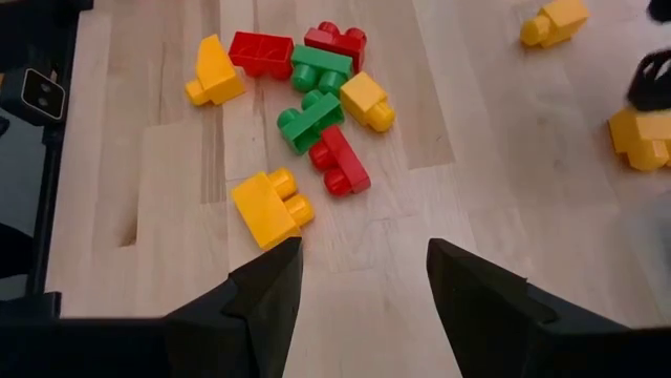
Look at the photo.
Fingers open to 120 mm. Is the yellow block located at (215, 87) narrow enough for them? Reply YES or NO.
YES
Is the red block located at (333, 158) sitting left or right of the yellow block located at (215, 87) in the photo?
right
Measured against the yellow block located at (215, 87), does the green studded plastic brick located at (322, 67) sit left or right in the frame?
right
